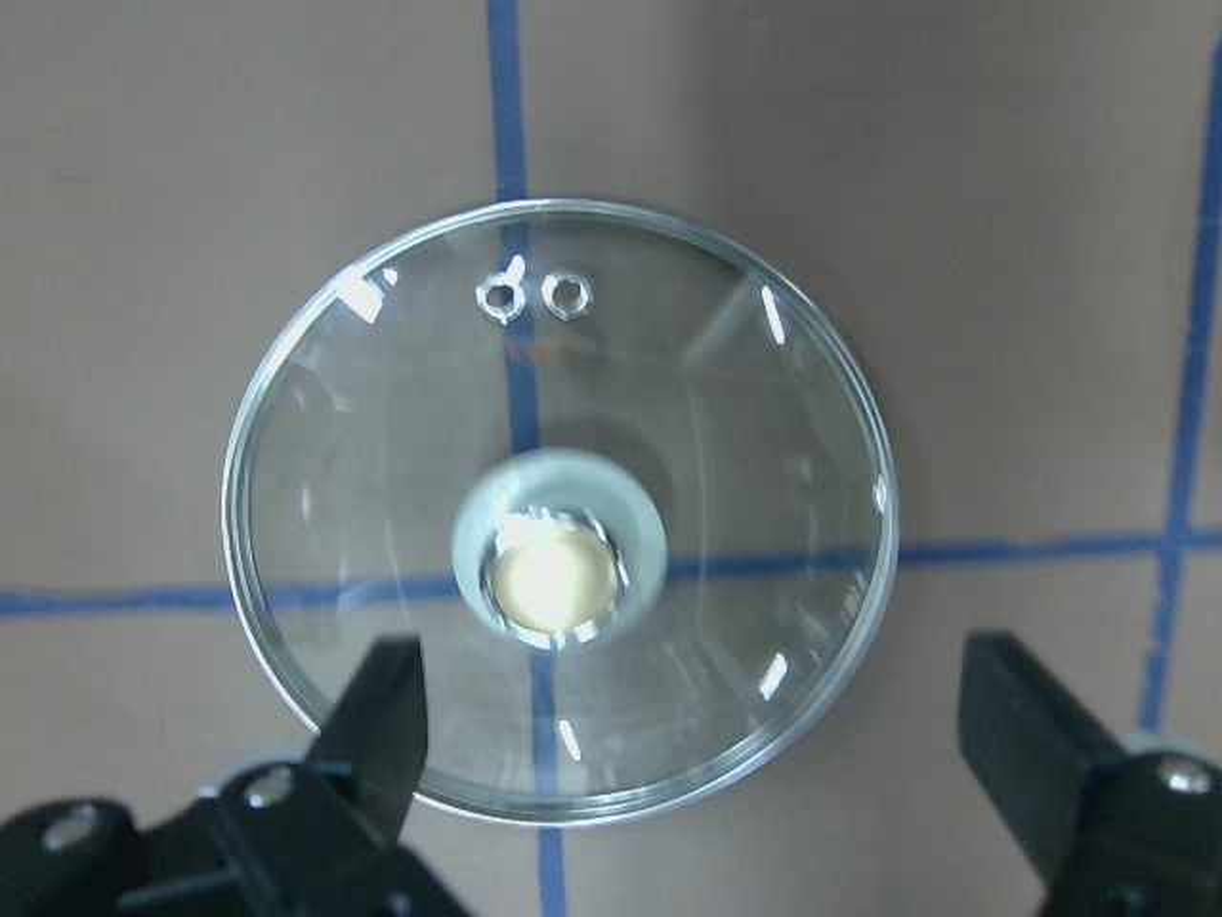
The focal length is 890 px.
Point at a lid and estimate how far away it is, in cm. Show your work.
Pixel: (631, 344)
Edge pixels: (445, 219), (671, 807)
Apparent span = sqrt((671 - 445)**2 + (807 - 219)**2) = 630 px
Actual span ~ 21.8 cm
Depth = focal length * actual span / apparent span = 890 * 21.8 / 630 = 30.8 cm
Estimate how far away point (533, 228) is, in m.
0.288
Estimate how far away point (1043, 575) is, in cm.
31.3
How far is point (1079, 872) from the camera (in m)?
0.090
